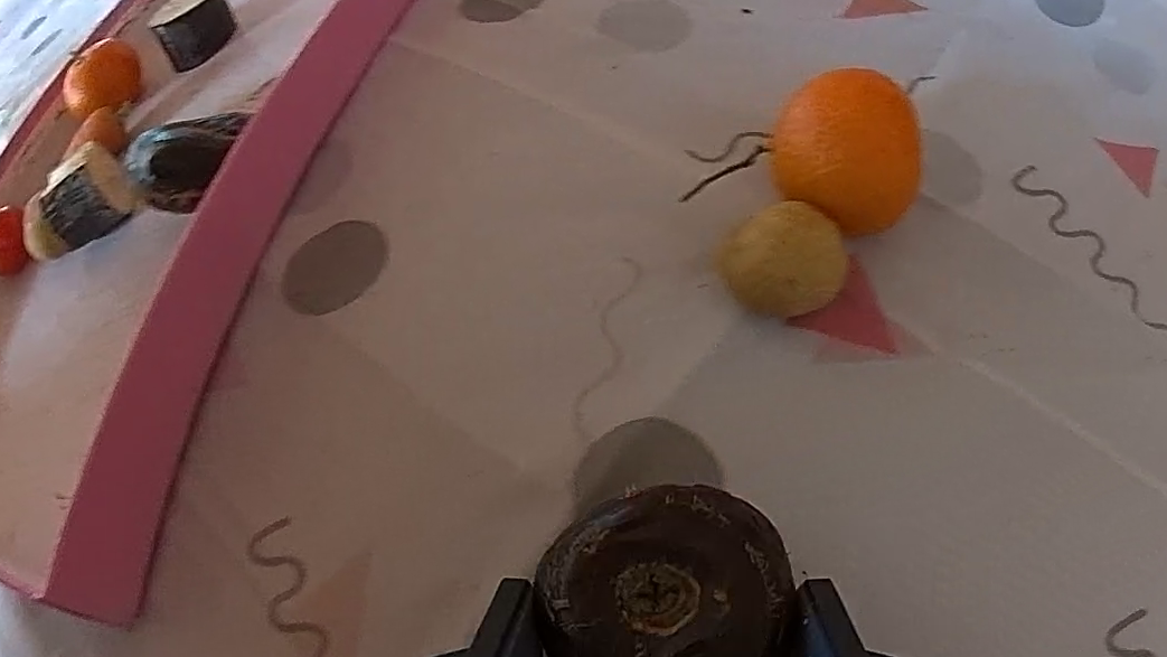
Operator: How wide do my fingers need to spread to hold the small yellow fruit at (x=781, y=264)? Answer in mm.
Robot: 28 mm
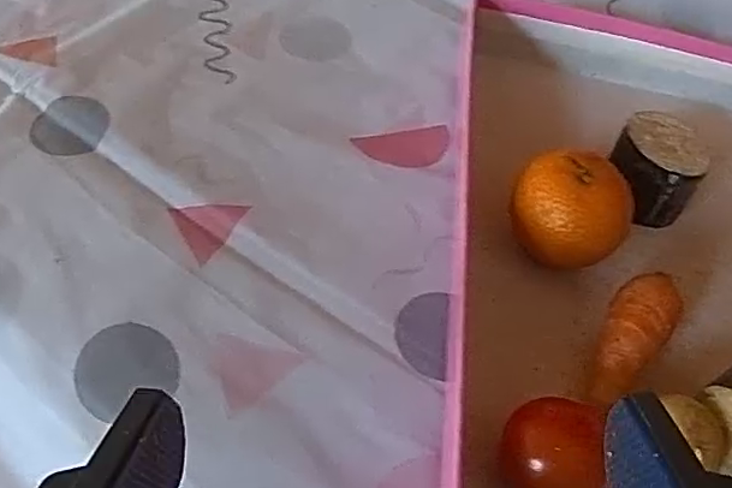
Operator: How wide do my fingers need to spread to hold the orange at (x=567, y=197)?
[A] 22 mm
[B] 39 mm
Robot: B
